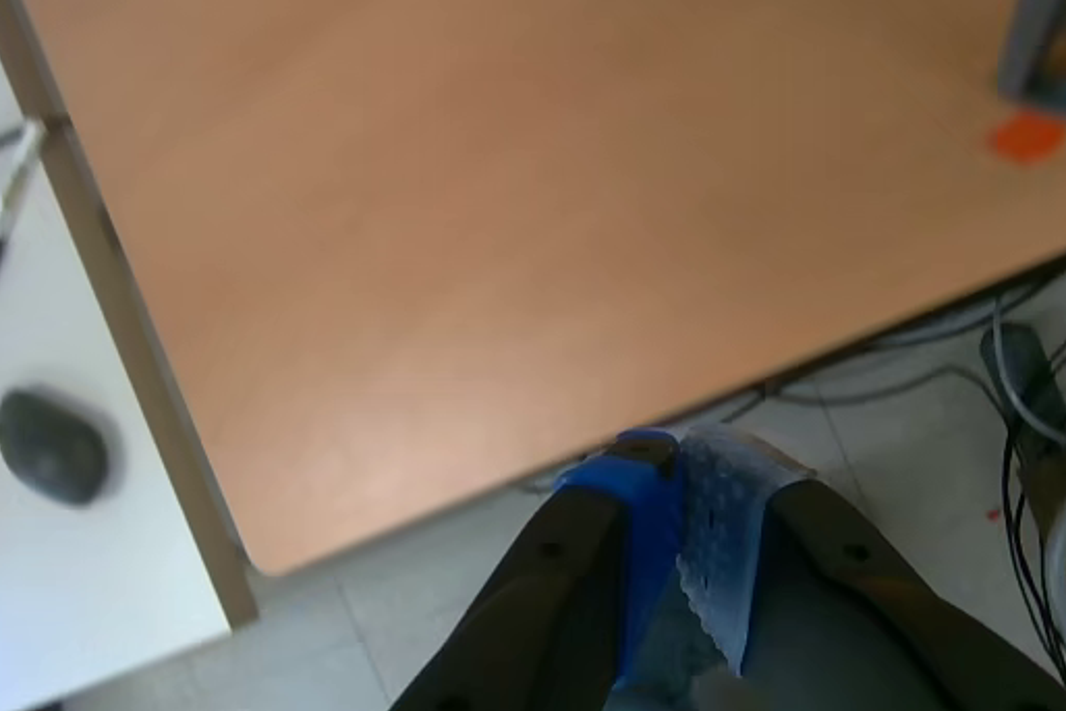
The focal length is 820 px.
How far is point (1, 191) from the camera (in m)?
0.528
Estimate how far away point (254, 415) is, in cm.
49.5
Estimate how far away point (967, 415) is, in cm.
100.2
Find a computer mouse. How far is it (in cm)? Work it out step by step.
Position in the image: (50, 444)
Endpoints: (29, 485), (71, 411)
Size in pixels = sqrt((71 - 29)**2 + (485 - 411)**2) = 85 px
True size ~ 5.6 cm
Distance from the camera = focal length * true size / size in pixels = 820 * 5.6 / 85 = 54.0 cm
